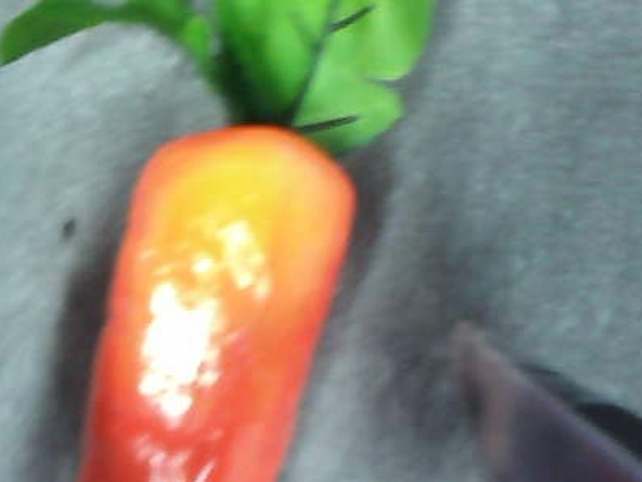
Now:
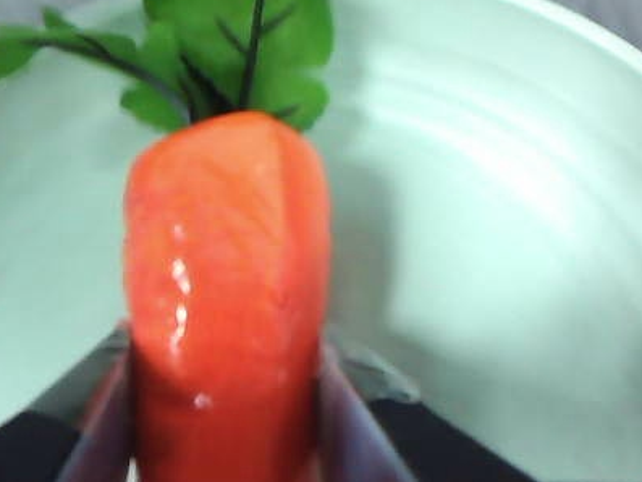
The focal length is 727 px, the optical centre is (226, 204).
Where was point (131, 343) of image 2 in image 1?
on the gripper
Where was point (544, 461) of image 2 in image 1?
out of view
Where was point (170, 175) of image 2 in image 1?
moved
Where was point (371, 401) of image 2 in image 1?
on the gripper
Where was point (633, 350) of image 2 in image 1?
out of view
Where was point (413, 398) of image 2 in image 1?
on the gripper
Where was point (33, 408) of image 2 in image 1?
on the gripper
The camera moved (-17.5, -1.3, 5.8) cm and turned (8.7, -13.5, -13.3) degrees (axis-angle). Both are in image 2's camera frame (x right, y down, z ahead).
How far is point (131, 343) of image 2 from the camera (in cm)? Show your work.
Same point in image 1: it moves with the camera, so can't triangulate
Depth ≈ 12.2 cm
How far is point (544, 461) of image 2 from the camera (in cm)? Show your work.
Same point in image 1: out of view, so can't triangulate
Depth ≈ 13.4 cm
